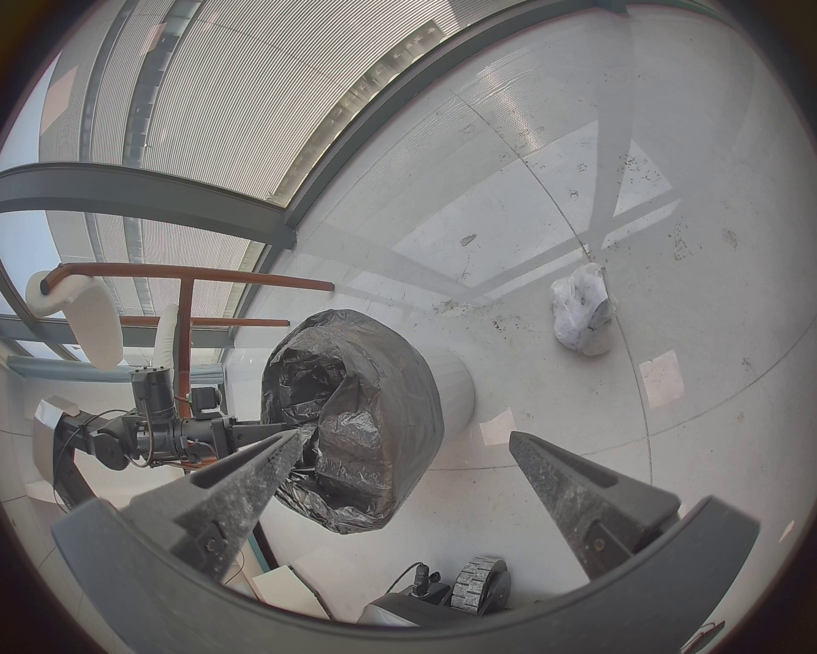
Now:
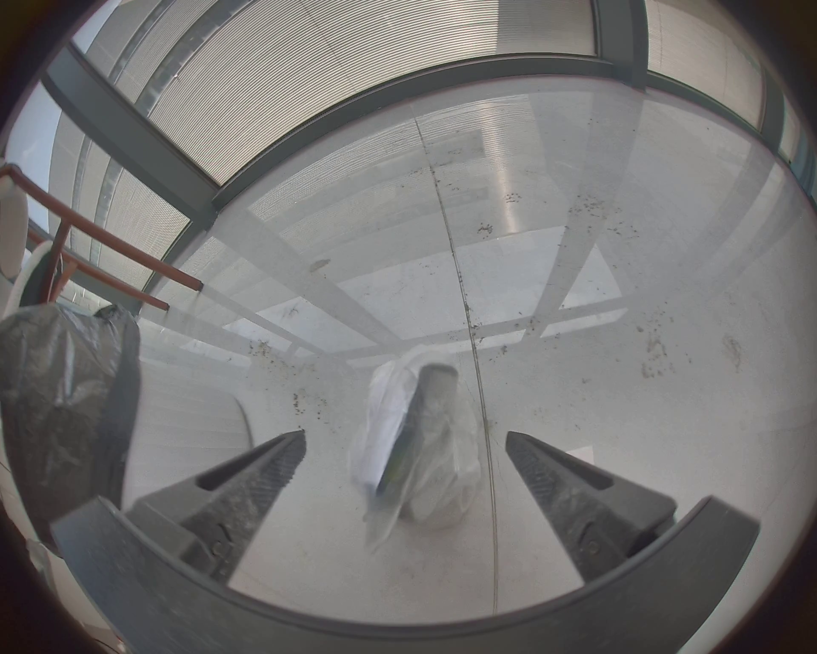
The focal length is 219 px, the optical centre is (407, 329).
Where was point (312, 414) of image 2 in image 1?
[512, 327]
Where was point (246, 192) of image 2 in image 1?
[318, 205]
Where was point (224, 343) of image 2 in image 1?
[399, 317]
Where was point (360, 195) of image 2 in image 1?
[469, 183]
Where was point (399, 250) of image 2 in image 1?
[526, 218]
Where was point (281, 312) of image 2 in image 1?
[452, 278]
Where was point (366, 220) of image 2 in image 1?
[488, 201]
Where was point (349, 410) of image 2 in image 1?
[536, 315]
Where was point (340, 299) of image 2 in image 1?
[500, 257]
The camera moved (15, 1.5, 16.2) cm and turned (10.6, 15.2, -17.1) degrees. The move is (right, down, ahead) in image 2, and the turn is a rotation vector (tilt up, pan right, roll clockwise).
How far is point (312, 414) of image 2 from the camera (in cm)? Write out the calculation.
Match in image 1: (512, 327)
Lens distortion: too large to triangulate
Estimated depth ≈ 18.9 cm
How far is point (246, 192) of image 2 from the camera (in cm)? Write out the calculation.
Match in image 1: (318, 205)
Lens distortion: too large to triangulate
Estimated depth ≈ 57.1 cm
